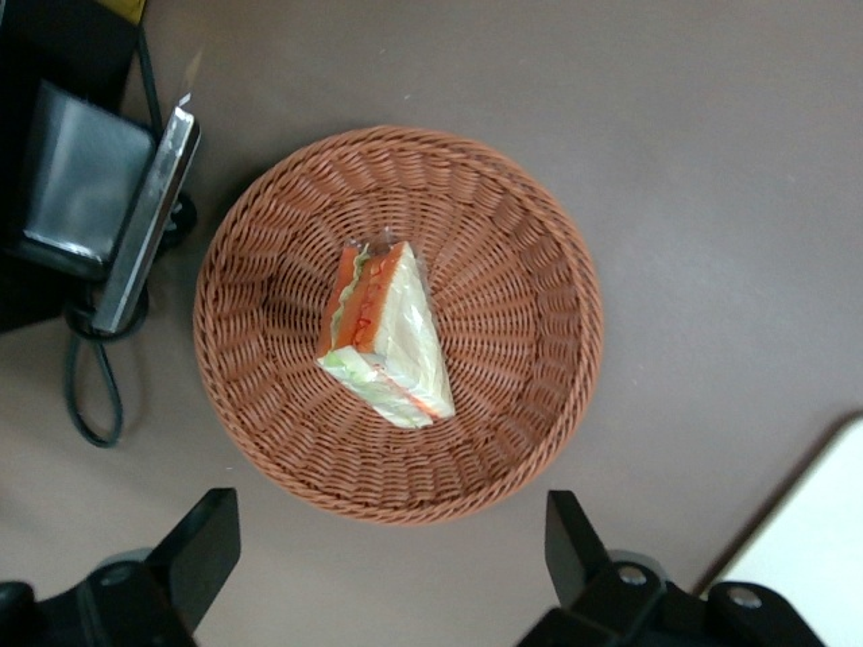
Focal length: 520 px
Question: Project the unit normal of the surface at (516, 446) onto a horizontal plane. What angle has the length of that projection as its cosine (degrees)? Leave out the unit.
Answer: 25

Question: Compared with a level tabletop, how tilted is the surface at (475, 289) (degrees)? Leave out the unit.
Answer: 8

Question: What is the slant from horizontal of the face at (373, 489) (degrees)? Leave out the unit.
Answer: 59

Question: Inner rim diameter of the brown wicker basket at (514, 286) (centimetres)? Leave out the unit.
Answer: 27.3

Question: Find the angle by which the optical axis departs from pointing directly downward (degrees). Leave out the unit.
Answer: 13

